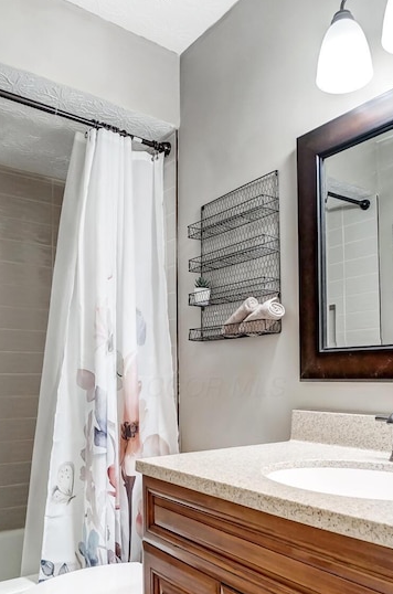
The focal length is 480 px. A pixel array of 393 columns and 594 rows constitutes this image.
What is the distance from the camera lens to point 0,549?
224 centimetres

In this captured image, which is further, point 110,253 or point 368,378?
point 110,253

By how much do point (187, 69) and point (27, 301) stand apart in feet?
4.53

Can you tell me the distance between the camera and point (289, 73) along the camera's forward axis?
5.63 ft

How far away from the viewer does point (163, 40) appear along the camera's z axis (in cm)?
223

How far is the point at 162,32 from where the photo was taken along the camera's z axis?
218 centimetres

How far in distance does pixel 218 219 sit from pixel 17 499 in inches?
69.9

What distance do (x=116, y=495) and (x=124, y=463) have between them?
134 millimetres

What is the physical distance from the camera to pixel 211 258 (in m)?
1.94

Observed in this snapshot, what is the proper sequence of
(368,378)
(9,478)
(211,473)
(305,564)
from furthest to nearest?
(9,478), (368,378), (211,473), (305,564)

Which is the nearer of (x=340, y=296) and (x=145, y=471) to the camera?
(x=145, y=471)

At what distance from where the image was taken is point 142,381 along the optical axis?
198 centimetres

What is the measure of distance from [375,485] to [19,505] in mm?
2041

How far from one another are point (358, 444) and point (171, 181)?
1.45m

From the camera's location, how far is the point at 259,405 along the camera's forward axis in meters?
1.63

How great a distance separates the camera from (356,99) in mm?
1463

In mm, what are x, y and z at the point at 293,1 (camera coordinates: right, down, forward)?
(321, -935, 1755)

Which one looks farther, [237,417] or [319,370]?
[237,417]

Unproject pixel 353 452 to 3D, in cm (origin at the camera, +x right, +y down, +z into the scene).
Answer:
(43, 42, 123)

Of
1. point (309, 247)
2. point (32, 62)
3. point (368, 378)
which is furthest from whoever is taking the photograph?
point (32, 62)

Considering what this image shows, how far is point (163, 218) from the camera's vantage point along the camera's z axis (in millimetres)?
2234

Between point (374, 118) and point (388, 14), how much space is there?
0.22 meters

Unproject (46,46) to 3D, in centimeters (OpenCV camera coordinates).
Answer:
(-53, -87, 194)
